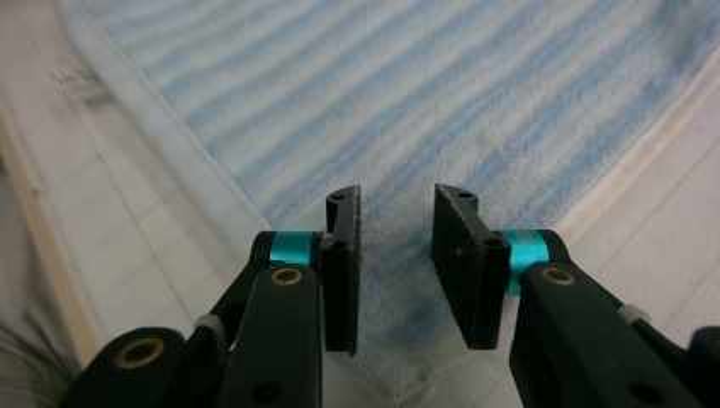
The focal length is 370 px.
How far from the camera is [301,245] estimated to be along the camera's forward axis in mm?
80

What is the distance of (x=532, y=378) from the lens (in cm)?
6.3

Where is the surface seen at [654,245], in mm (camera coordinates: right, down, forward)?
(86, 12, 106)

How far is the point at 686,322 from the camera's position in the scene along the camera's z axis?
0.314 ft

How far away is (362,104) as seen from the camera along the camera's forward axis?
5.74 inches

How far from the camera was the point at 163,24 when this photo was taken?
189 millimetres

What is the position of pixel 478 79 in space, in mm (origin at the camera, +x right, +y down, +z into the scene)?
(47, -49, 146)

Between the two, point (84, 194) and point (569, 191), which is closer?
point (569, 191)

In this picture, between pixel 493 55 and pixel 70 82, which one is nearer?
pixel 493 55

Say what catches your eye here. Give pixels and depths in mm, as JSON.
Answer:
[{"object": "mat", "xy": [371, 124], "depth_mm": 140}]

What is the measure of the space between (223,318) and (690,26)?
0.650 ft

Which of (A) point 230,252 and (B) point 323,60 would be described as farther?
(B) point 323,60

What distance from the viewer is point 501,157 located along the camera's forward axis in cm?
12.7

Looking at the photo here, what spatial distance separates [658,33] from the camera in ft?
0.481

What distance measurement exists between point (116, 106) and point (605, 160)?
19.6cm

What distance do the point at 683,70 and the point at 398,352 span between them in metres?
0.146

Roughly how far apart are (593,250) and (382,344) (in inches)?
2.65

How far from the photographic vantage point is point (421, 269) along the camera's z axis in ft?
0.364
